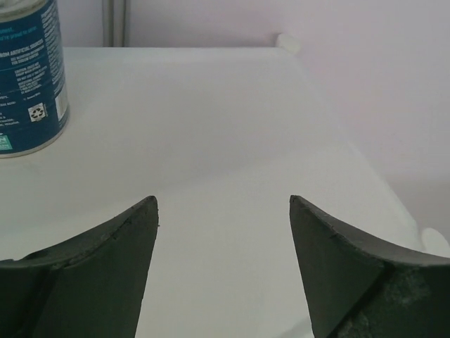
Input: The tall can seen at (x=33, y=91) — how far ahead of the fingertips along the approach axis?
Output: Approx. 5.6 centimetres.
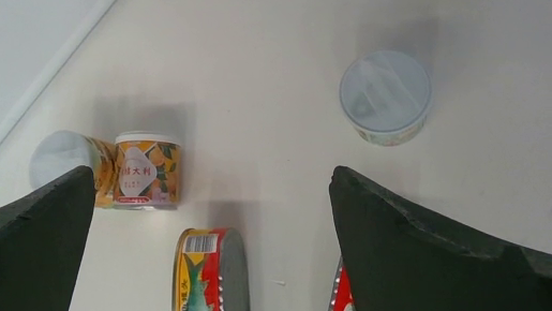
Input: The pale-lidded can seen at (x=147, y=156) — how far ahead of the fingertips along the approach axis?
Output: Approx. 15.1 centimetres.
